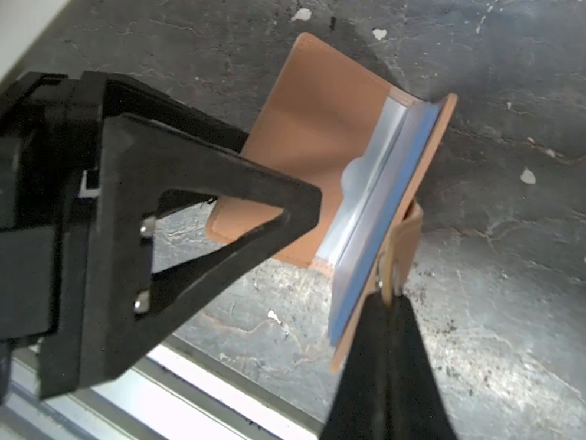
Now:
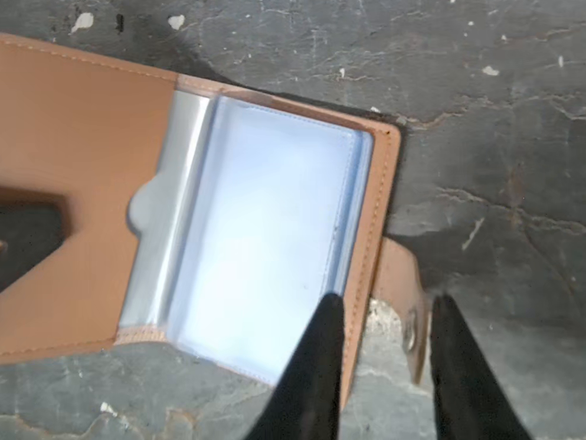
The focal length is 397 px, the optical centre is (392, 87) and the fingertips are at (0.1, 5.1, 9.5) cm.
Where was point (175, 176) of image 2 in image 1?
[373, 158]
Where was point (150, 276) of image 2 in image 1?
[340, 226]
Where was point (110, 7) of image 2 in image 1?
[326, 9]
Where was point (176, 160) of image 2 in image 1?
[376, 147]
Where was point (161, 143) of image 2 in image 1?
[371, 133]
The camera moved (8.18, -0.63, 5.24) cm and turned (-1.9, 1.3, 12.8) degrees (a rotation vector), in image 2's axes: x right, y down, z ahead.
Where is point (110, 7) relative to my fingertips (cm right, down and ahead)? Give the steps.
Match in image 1: (326, 9)
Lens distortion: small
Without the rotation = (326, 9) rotated by (1.9, -1.3, -12.8) degrees = (299, 13)
Parallax in x = 299 - 110 = 189 px
Pixels from centre = 299 - 392 = -93 px
Depth = (focal length * move right - pixels from centre * move ahead) / parallax = (397 * 8.18 - (-93) * 5.24) / 189 = (3247.46 - (-487.32)) / 189 = 3734.78 / 189 = 19.8 cm
Right of the camera ≈ -14.0 cm
Down from the camera ≈ -3.7 cm
Offset = (right, down, depth) - fingertips = (-14.0, -3.7, 19.8) - (0.1, 5.1, 9.5) = (-14.1, -8.8, 10.3) cm
If I closed now, would that point be between the fingertips? no
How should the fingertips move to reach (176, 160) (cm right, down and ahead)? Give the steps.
Match in image 1: (376, 147)
Lens distortion: small
Without the rotation = (376, 147) rotated by (1.9, -1.3, -12.8) degrees = (379, 137)
Parallax in x = 379 - 176 = 203 px
Pixels from centre = 379 - 392 = -13 px
Depth = (focal length * move right - pixels from centre * move ahead) / parallax = (397 * 8.18 - (-13) * 5.24) / 203 = (3247.46 - (-68.12)) / 203 = 3315.58 / 203 = 16.3 cm
Right of the camera ≈ -8.8 cm
Down from the camera ≈ 2.8 cm
Offset = (right, down, depth) - fingertips = (-8.8, 2.8, 16.3) - (0.1, 5.1, 9.5) = (-8.9, -2.3, 6.8) cm
If I closed now, would that point be between the fingertips? no
